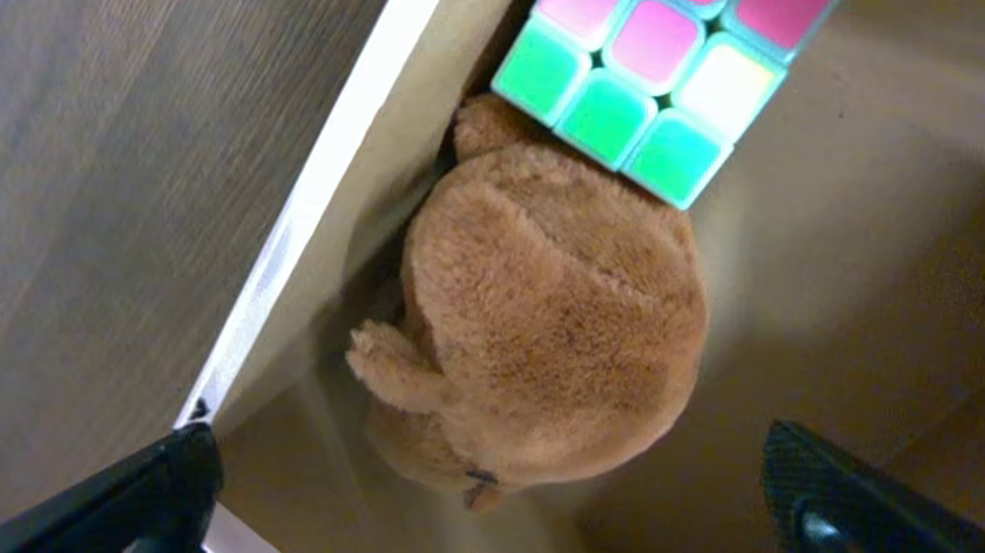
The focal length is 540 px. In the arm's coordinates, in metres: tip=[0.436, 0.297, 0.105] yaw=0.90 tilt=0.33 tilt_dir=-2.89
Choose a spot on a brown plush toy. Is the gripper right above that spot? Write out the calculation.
Brown plush toy: at (527, 379)
Where the gripper would land: (508, 386)
Gap right in the picture ≈ 0.004 m
Gap up in the picture ≈ 0.001 m
Picture right, in the arm's axes = (cos(yaw), sin(yaw)) = (cos(0.90), sin(0.90)) = (0.622, 0.783)
Picture up, in the arm's axes = (-sin(yaw), cos(yaw)) = (-0.783, 0.622)
Move = gap right × picture right + gap up × picture up = 0.004 × (0.622, 0.783) + 0.001 × (-0.783, 0.622) = (0.002, 0.004) m
New position = tip + move = (0.436, 0.297) + (0.002, 0.004) = (0.438, 0.301) m
Length of the move = √(0.002² + 0.004²) = 0.004 m
Lined up (within 0.02 m)? 0.004 < 0.02, so yes
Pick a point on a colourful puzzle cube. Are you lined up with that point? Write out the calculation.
Colourful puzzle cube: at (617, 57)
Where the gripper would land: (508, 386)
Gap right in the picture ≈ 0.018 m
Gap up in the picture ≈ 0.072 m
Picture right, in the arm's axes = (cos(yaw), sin(yaw)) = (cos(0.90), sin(0.90)) = (0.622, 0.783)
Picture up, in the arm's axes = (-sin(yaw), cos(yaw)) = (-0.783, 0.622)
Move = gap right × picture right + gap up × picture up = 0.018 × (0.622, 0.783) + 0.072 × (-0.783, 0.622) = (-0.045, 0.059) m
New position = tip + move = (0.436, 0.297) + (-0.045, 0.059) = (0.391, 0.356) m
Length of the move = √((-0.045)² + 0.059²) = 0.074 m
Lined up (within 0.02 m)? 0.074 ≥ 0.02, so no
